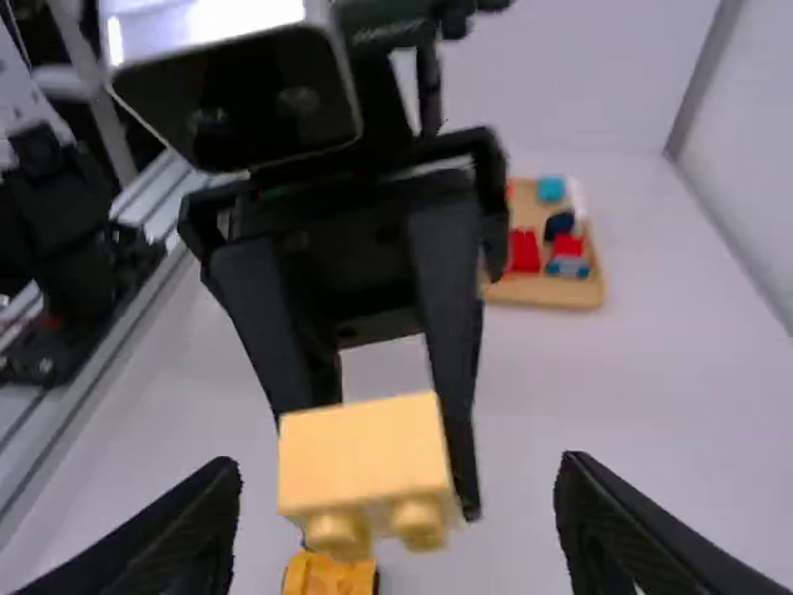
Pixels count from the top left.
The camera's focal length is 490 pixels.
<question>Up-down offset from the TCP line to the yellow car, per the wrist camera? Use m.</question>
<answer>0.216 m down.</answer>
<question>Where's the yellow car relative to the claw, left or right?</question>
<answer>Left.</answer>
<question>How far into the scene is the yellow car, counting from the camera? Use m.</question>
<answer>0.307 m.</answer>
